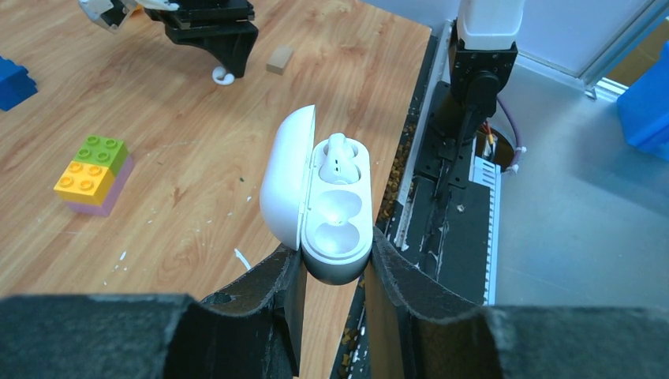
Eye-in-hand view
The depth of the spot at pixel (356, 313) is thirteen inches.
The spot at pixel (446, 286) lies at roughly fourteen inches from the camera.
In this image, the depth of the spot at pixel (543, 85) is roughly twenty-four inches.
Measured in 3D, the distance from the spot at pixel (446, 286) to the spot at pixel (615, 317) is thirteen inches.
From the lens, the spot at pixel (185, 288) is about twelve inches away.
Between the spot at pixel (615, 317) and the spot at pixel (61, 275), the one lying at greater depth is the spot at pixel (61, 275).
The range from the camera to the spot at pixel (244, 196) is fourteen inches.
